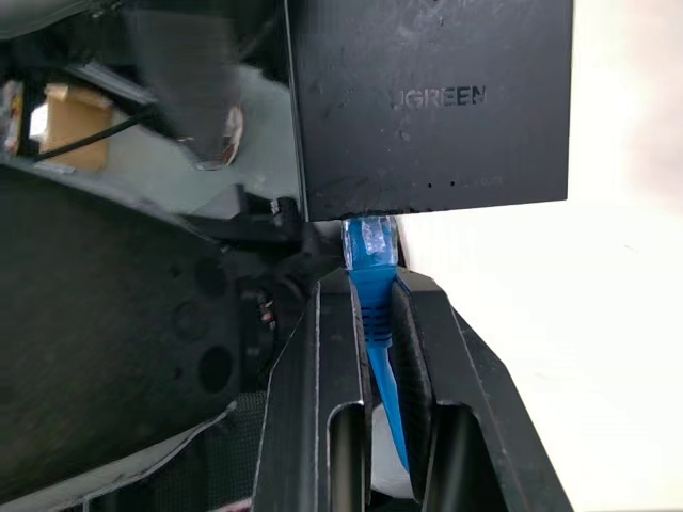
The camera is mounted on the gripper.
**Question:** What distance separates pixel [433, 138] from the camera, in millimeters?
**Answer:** ~85 mm

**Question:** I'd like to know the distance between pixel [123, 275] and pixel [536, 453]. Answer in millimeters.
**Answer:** ~227 mm

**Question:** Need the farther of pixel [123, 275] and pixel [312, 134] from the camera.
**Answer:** pixel [123, 275]

